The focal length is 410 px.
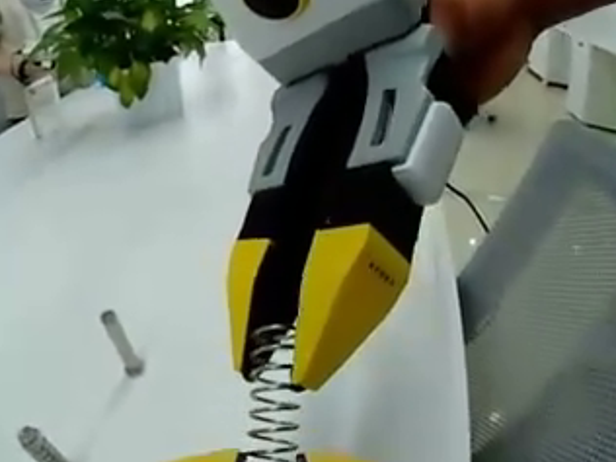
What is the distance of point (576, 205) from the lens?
24.9cm

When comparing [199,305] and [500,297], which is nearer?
[500,297]

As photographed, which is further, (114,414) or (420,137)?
(114,414)

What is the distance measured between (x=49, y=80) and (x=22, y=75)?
0.603 meters

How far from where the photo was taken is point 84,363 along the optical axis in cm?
28.6

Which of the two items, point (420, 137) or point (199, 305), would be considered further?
point (199, 305)

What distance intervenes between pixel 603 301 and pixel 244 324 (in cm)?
24.2

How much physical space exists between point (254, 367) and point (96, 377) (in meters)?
0.221

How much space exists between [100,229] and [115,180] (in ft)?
0.469

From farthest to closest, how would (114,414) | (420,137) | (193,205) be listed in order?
(193,205) > (114,414) > (420,137)

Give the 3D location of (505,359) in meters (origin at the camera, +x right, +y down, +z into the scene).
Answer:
(0.157, 0.097, 0.286)

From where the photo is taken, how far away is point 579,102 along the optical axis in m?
2.907

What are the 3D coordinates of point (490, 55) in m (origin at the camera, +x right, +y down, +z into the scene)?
(0.092, -0.089, 0.179)

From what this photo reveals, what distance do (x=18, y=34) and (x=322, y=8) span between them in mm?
1593

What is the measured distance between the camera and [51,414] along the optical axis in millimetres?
243

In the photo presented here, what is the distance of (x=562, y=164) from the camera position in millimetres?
258

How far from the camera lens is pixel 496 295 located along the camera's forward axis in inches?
12.37

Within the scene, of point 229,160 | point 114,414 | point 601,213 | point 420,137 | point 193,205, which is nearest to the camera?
point 420,137

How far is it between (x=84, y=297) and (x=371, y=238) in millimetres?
341

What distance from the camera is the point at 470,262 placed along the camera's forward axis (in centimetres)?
34.2

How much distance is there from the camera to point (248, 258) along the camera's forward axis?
0.142 metres

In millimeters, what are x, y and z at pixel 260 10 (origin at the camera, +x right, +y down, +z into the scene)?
(-17, -87, 145)

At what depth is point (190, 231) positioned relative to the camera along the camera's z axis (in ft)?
1.434
